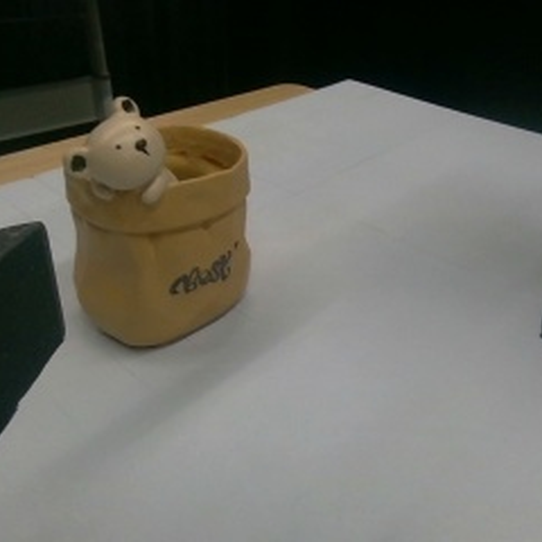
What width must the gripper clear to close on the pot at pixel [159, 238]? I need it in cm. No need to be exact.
7cm
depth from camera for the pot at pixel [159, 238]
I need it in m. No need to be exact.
0.19m
